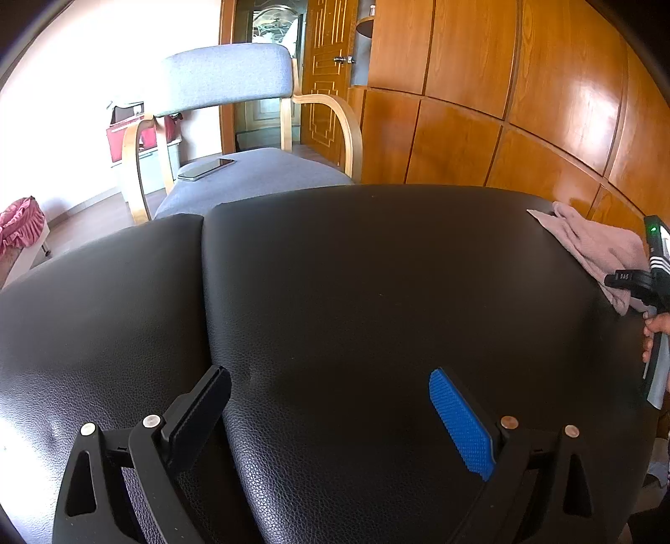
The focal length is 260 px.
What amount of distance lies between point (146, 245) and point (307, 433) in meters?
0.238

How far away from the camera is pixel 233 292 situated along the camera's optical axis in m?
0.179

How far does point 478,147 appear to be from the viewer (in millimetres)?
676

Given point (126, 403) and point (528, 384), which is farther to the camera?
point (528, 384)

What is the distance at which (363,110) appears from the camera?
1.095 metres

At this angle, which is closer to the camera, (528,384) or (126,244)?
(528,384)

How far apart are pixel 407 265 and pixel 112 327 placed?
24.9cm

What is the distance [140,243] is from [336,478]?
275 mm

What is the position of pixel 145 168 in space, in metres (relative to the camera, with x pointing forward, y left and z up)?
(1.389, 1.382, 0.918)

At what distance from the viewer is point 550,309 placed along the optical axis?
0.627 ft

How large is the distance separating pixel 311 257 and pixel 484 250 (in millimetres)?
190

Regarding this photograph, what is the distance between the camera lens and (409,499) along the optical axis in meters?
0.090

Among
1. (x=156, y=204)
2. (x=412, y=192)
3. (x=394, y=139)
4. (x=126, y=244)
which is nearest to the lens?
(x=126, y=244)

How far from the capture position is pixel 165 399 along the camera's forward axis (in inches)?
4.52

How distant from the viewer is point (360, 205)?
0.284m

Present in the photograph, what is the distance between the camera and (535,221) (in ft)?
1.139

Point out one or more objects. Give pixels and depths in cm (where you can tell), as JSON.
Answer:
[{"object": "pink knit cloth", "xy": [595, 247]}, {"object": "grey upholstered chair", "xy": [235, 80], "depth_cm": 55.5}, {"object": "phone", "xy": [205, 168], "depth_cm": 59.6}, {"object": "wooden panelled wall", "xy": [503, 105], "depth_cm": 51.4}]

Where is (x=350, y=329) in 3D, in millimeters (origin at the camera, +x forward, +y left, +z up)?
(164, -13, -25)
